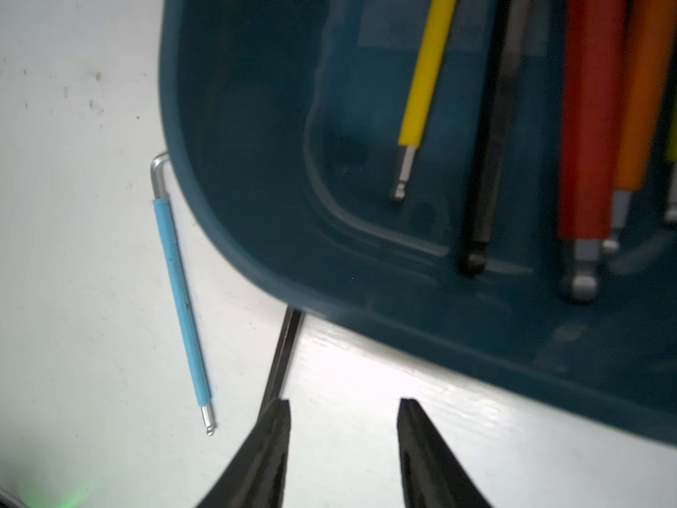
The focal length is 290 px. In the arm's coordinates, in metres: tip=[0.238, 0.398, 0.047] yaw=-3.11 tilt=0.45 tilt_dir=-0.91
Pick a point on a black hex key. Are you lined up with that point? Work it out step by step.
Black hex key: pixel (284, 352)
Where the gripper would land: (362, 357)
Gap right in the picture ≈ -0.040 m
Gap up in the picture ≈ -0.001 m
Picture right, in the arm's axes = (cos(yaw), sin(yaw)) = (cos(-3.11), sin(-3.11)) = (-1.000, -0.032)
Picture up, in the arm's axes = (-sin(yaw), cos(yaw)) = (0.032, -1.000)
Move = gap right × picture right + gap up × picture up = -0.040 × (-1.000, -0.032) + (-0.001) × (0.032, -1.000) = (0.040, 0.002) m
Goal = tip + move = (0.238, 0.398) + (0.040, 0.002) = (0.278, 0.400) m
Distance to move = √(0.040² + 0.002²) = 0.040 m
Lined up (within 0.02 m)? 0.040 ≥ 0.02, so no
